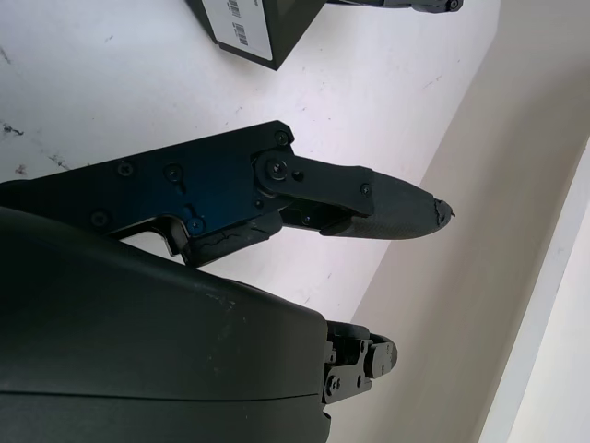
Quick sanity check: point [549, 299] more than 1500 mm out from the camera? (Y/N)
N.
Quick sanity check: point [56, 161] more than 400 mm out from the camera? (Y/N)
N.
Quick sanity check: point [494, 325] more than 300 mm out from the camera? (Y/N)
Y.
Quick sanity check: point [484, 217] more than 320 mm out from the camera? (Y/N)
Y.
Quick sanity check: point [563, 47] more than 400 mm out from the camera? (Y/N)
Y.
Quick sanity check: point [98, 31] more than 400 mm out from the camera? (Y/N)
N.
